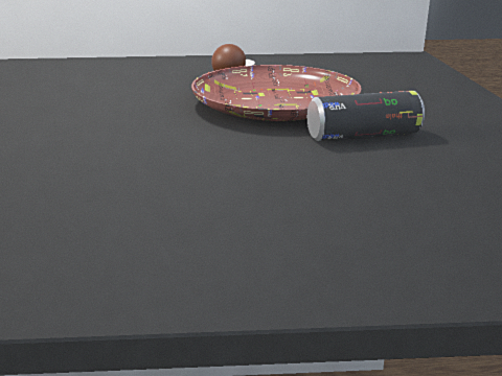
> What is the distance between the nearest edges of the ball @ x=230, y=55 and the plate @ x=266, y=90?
16 mm
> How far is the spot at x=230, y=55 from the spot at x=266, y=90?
89 mm
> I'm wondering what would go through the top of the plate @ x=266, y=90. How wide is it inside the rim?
232 mm
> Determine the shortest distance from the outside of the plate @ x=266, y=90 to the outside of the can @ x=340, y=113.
5 mm
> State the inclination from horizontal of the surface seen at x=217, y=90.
25°
